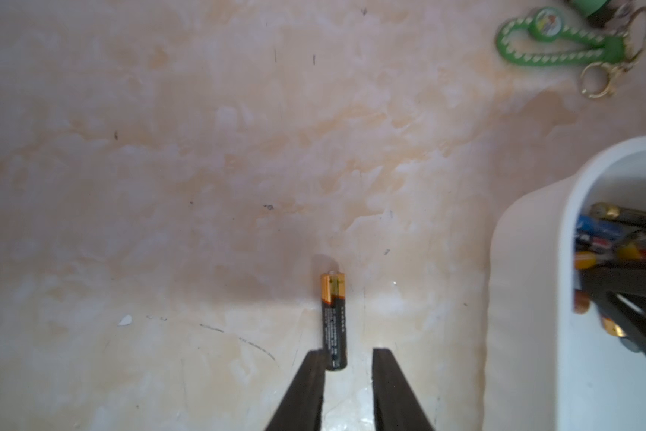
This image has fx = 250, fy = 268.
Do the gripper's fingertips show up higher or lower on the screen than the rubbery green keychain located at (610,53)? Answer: lower
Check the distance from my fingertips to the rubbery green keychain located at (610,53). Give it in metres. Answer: 0.256m
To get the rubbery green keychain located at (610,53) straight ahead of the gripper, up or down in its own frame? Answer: up
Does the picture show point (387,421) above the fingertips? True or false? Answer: false
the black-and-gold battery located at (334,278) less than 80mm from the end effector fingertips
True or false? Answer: true
